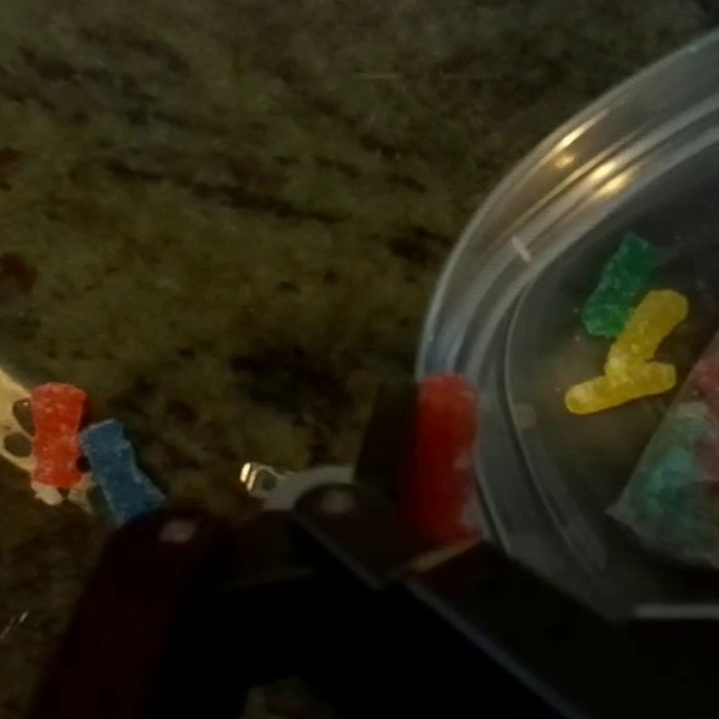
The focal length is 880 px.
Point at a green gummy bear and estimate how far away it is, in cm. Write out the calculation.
Position in the image: (619, 285)
Opposite edges: (587, 334), (649, 243)
Size in pixels = √((649 − 587)² + (334 − 243)²) = 110 px
Physical size ≈ 2.9 cm
Distance from the camera = focal length × physical size ÷ size in pixels = 880 × 2.9 ÷ 110 = 23.2 cm
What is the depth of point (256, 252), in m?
0.235
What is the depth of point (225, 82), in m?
0.225
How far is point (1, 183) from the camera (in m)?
0.227
